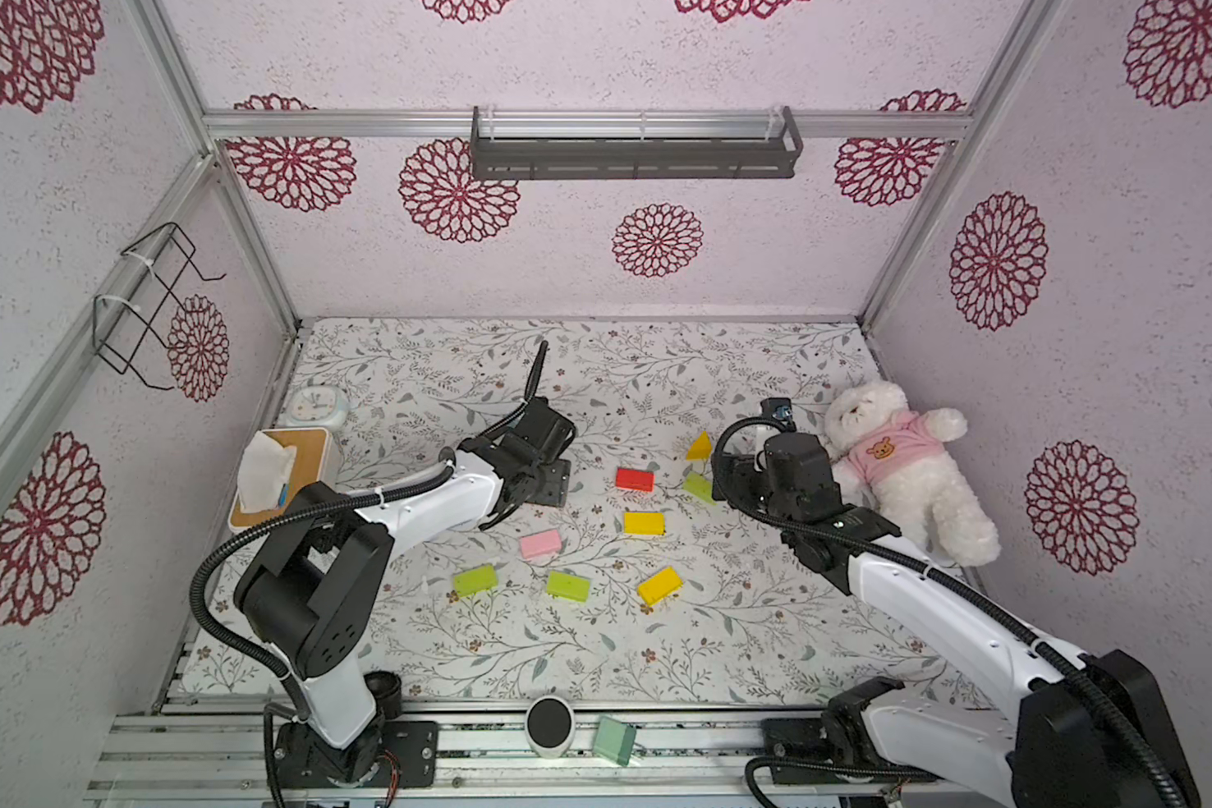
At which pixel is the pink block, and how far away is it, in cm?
(539, 543), 92.9 cm
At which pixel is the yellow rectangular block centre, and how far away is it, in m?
(634, 522), 0.965 m
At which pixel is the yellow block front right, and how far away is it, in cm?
(663, 584), 89.3 cm
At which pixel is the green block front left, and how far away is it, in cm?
(484, 577), 90.4 cm
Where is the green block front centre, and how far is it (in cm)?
(560, 585), 89.4 cm
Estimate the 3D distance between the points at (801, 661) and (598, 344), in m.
0.639
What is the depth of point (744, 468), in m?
0.776
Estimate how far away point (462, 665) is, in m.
0.830
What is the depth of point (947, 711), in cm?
58.1
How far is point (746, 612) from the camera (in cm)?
87.3
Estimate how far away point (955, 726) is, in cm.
54.7
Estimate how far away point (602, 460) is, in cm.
103.1
